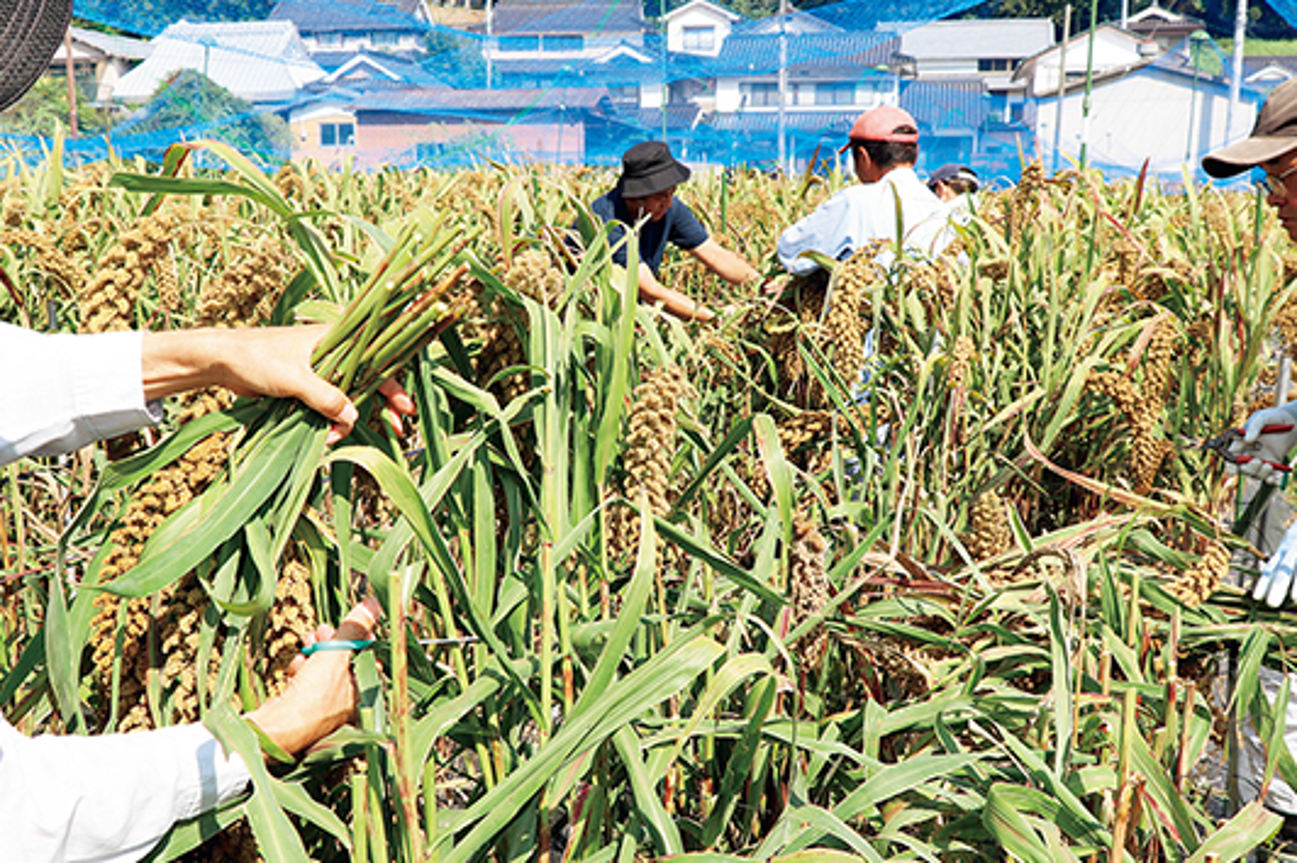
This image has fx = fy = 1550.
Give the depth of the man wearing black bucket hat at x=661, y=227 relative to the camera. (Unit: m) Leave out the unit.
4.81
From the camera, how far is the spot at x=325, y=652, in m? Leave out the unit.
1.88
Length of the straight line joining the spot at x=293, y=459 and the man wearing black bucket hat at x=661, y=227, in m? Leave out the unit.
3.08
